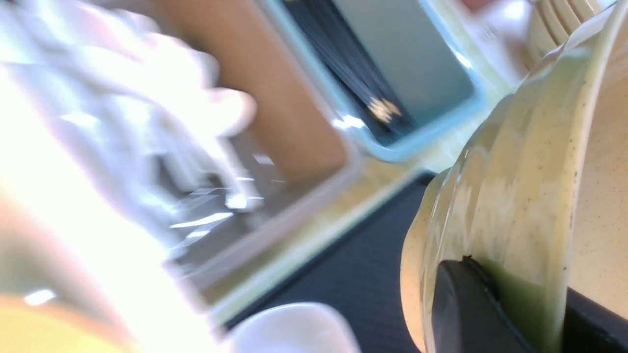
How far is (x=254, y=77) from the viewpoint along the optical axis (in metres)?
0.45

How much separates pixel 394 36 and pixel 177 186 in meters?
0.37

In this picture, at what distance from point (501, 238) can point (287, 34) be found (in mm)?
358

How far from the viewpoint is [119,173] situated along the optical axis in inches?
13.68

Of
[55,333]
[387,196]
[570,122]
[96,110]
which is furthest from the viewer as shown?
[387,196]

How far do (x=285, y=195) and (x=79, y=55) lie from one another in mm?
207

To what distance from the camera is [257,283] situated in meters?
0.39

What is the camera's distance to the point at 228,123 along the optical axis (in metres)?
0.41

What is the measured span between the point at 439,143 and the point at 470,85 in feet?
0.27

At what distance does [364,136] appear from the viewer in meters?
0.41

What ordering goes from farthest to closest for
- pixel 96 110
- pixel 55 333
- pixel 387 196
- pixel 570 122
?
pixel 387 196 > pixel 96 110 > pixel 55 333 > pixel 570 122

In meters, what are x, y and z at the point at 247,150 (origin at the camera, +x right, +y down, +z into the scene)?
(-0.068, -0.032, 0.442)

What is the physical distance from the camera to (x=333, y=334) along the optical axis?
1.265ft

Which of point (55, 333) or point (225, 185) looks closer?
point (55, 333)

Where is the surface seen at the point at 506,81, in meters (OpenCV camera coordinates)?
(0.320, -0.169, 0.748)

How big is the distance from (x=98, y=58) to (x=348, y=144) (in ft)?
0.72

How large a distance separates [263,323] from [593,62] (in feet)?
1.04

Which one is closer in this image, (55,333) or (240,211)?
(55,333)

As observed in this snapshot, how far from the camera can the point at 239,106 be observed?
1.387ft

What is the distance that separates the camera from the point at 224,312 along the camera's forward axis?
0.36m

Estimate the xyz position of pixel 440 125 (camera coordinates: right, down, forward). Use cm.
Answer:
(13.1, -6.0, 46.7)

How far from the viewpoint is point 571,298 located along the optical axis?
9.4 centimetres

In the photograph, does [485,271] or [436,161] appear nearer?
[485,271]
